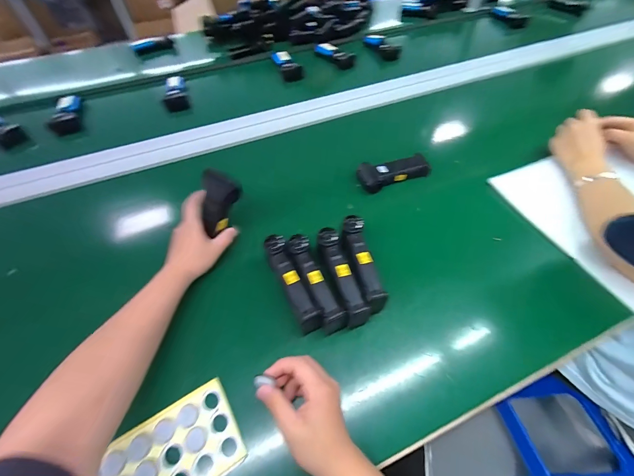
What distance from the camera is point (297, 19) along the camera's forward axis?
995 millimetres

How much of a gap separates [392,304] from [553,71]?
6.418ft

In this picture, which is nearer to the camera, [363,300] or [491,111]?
[363,300]

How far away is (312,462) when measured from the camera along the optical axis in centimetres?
30.5

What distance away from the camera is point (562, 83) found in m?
1.740

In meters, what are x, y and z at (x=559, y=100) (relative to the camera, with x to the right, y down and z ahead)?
(1.564, -0.888, 1.828)

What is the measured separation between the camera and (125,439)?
37.3 cm

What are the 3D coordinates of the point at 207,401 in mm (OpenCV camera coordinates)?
(-151, 225, 391)

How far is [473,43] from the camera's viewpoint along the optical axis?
1199mm

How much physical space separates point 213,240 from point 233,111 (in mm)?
659

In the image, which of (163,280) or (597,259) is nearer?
(163,280)

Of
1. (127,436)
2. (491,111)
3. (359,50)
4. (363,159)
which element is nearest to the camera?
(127,436)

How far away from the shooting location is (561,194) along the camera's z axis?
58.0cm

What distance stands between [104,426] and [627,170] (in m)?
0.988

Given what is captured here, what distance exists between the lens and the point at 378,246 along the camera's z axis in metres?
0.602

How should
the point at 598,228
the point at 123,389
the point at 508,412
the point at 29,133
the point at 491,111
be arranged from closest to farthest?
the point at 123,389, the point at 598,228, the point at 29,133, the point at 508,412, the point at 491,111

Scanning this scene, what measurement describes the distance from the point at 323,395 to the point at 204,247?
11.71 inches

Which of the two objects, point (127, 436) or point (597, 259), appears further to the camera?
point (597, 259)

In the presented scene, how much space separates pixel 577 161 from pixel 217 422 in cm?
80.4

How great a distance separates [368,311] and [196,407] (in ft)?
0.888

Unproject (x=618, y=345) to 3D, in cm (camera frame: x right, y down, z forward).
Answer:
(53.3, 19.0, 50.2)

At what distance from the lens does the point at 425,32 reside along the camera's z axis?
3.816 ft

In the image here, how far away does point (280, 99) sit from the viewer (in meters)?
1.028
